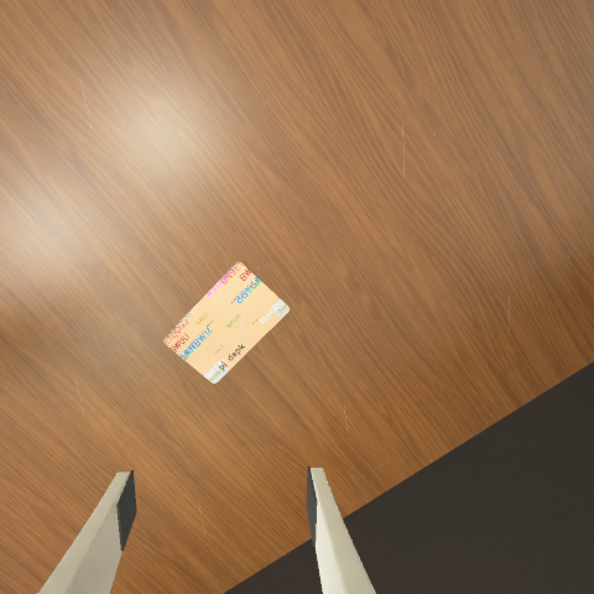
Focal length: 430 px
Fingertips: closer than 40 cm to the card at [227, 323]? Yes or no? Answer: Yes
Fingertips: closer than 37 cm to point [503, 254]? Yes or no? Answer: Yes
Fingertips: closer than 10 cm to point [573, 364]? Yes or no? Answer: No
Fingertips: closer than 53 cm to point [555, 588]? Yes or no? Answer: Yes
